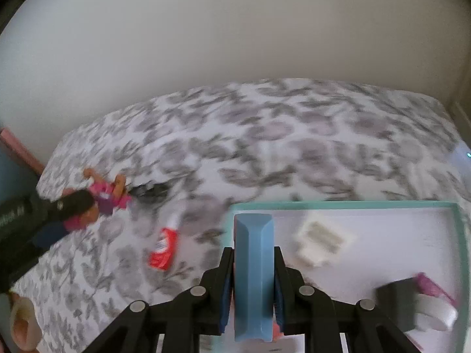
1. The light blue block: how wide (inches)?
0.7 inches
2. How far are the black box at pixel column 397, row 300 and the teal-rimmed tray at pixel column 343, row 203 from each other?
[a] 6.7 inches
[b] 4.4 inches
b
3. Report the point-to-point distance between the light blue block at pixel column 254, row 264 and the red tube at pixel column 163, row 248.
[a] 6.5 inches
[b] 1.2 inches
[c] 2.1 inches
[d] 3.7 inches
a
